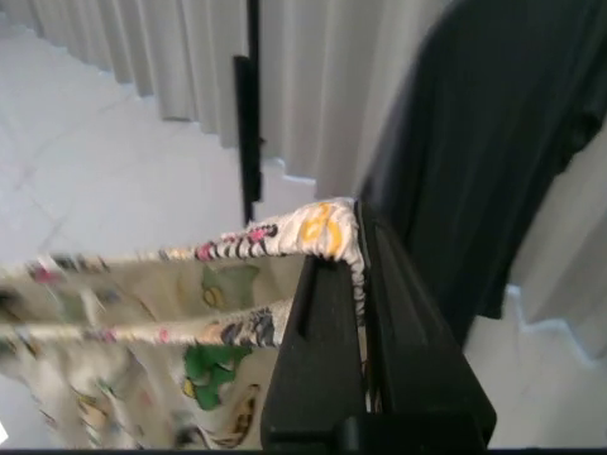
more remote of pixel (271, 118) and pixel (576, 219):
Pixel (271, 118).
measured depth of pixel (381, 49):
1.2 m.
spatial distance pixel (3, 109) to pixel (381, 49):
1.8 m.
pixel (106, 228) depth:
1.4 m.
